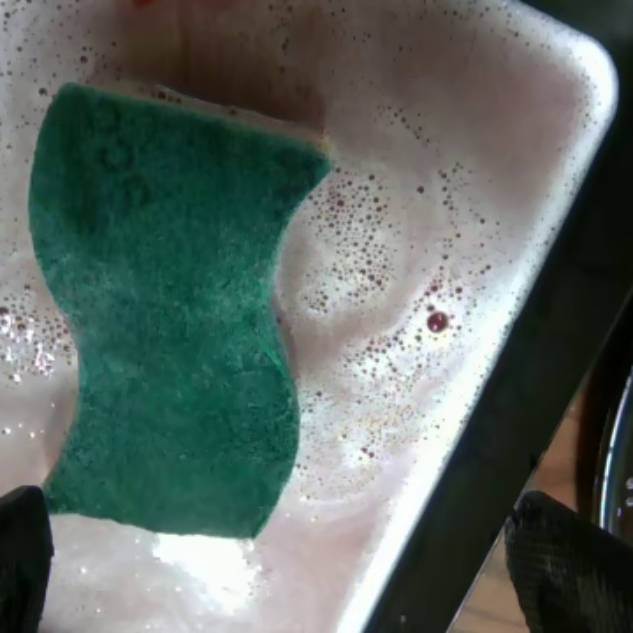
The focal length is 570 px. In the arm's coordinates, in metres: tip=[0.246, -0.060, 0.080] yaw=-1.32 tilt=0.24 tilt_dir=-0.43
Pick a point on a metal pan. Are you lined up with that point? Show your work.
Metal pan: pixel (540, 352)
Spot straight below the gripper: (239, 381)
Error right in the image ≈ 0.103 m
Error up in the image ≈ -0.003 m
Image right, in the arm's axes = (cos(yaw), sin(yaw)) = (cos(-1.32), sin(-1.32)) = (0.248, -0.969)
Image up, in the arm's axes = (-sin(yaw), cos(yaw)) = (0.969, 0.248)
Move = error right × image right + error up × image up = 0.103 × (0.248, -0.969) + (-0.003) × (0.969, 0.248) = (0.023, -0.101) m
New position = tip + move = (0.246, -0.060) + (0.023, -0.101) = (0.269, -0.161) m
Distance to move = √(0.023² + (-0.101)²) = 0.104 m
Lined up (within 0.02 m)? 0.104 ≥ 0.02, so no
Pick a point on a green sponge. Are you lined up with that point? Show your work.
Green sponge: pixel (174, 317)
Spot straight below the gripper: (239, 381)
Error right in the image ≈ -0.017 m
Error up in the image ≈ 0.019 m
Image right, in the arm's axes = (cos(yaw), sin(yaw)) = (cos(-1.32), sin(-1.32)) = (0.248, -0.969)
Image up, in the arm's axes = (-sin(yaw), cos(yaw)) = (0.969, 0.248)
Move = error right × image right + error up × image up = -0.017 × (0.248, -0.969) + 0.019 × (0.969, 0.248) = (0.014, 0.021) m
New position = tip + move = (0.246, -0.060) + (0.014, 0.021) = (0.260, -0.039) m
Distance to move = √(0.014² + 0.021²) = 0.025 m
Lined up (within 0.02 m)? 0.025 ≥ 0.02, so no
